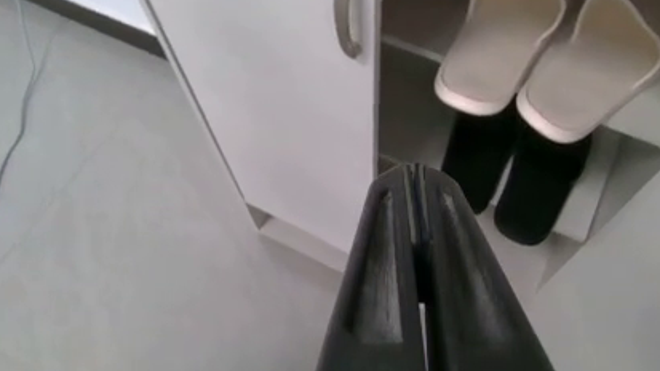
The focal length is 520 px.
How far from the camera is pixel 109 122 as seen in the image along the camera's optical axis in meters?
1.305

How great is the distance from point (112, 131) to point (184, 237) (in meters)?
0.341

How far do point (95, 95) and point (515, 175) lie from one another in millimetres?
1067

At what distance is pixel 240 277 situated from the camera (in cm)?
110.0

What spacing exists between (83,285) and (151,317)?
17.3 cm

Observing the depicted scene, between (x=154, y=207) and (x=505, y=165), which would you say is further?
(x=154, y=207)

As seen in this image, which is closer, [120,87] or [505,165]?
[505,165]

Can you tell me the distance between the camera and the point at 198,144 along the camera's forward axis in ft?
4.068

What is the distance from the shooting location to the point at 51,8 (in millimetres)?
1451

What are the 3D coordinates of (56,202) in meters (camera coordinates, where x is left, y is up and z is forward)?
(0.617, -0.039, 1.237)

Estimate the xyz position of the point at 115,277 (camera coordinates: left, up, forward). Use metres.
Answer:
(0.452, -0.196, 1.141)

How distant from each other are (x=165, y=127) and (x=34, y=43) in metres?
0.466

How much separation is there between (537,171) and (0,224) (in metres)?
1.162

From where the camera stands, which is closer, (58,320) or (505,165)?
(505,165)

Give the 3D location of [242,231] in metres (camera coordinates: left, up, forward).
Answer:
(0.187, -0.098, 1.141)

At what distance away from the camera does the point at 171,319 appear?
1.088 metres

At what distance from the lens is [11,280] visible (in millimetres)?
1174

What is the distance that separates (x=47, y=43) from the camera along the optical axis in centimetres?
142.7

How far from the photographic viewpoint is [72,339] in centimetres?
110.0

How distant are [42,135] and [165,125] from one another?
0.304m

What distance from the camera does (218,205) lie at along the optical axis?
3.856 feet
